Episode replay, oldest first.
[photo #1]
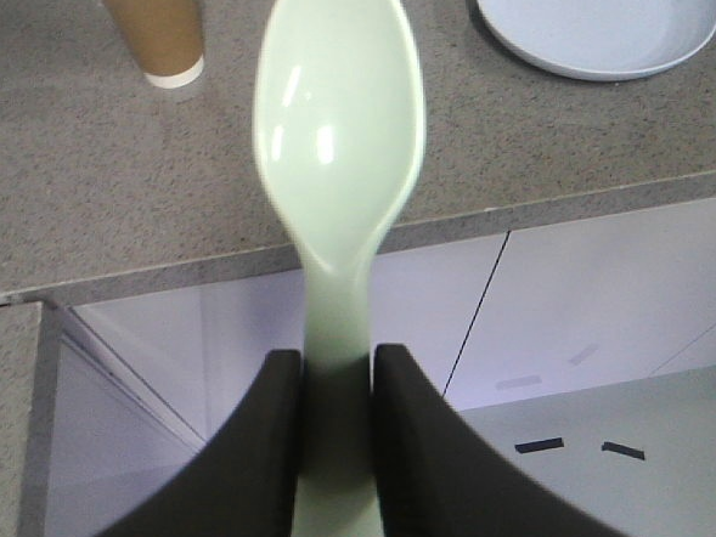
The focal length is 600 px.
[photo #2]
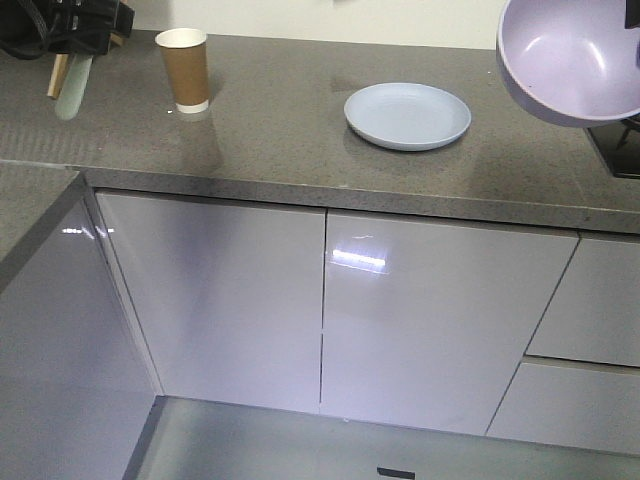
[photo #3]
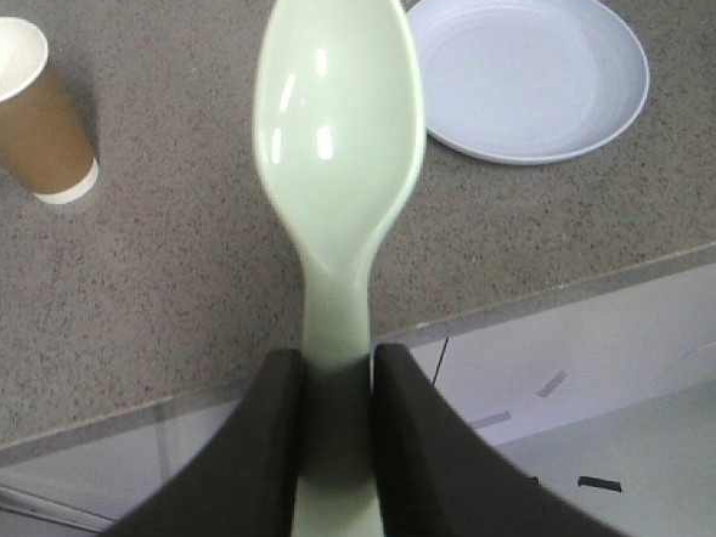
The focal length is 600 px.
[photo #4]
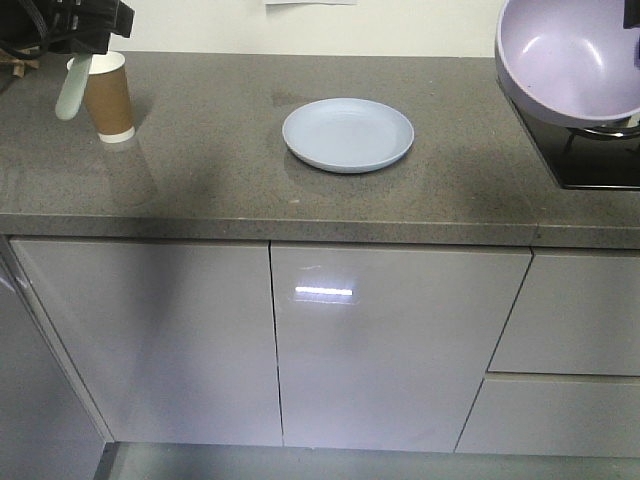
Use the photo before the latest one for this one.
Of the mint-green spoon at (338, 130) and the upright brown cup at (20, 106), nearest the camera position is the mint-green spoon.
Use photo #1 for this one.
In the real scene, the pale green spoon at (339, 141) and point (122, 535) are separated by 95mm, point to point.
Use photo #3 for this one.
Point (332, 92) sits 138mm from the camera.
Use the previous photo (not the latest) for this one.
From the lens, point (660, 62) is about 569mm away.
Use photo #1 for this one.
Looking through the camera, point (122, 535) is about 62mm away.
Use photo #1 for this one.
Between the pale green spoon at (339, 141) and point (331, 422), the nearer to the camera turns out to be point (331, 422).
